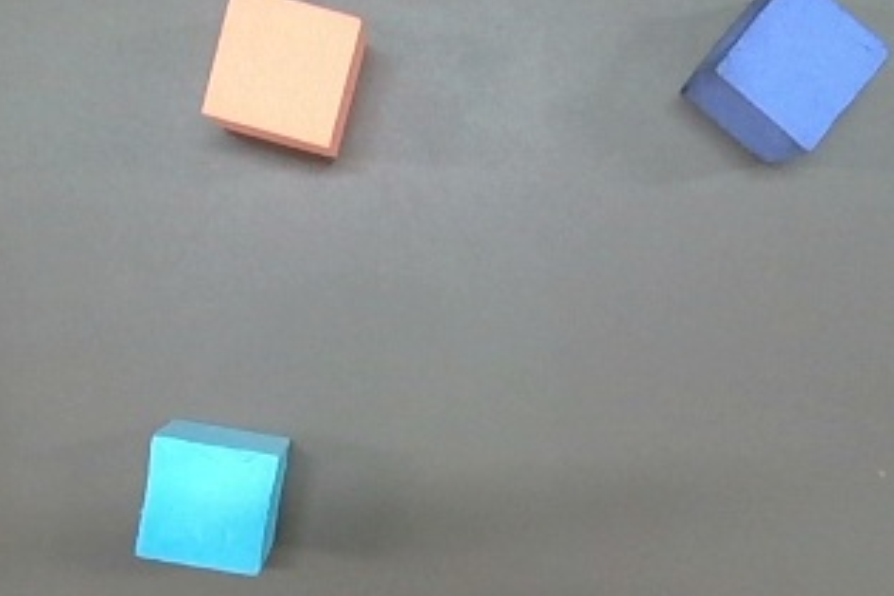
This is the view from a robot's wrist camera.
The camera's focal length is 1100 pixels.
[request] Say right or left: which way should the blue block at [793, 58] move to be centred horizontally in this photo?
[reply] left
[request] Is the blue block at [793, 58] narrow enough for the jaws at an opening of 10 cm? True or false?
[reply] true
